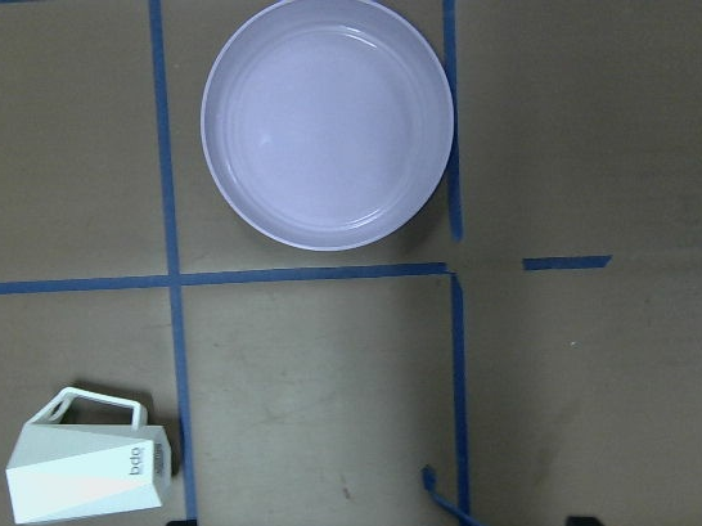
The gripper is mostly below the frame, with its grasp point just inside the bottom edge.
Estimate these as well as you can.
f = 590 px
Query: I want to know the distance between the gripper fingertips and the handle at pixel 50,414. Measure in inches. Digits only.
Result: 17.0
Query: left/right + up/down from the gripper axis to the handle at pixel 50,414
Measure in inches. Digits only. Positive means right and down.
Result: [-10.1, 2.6]
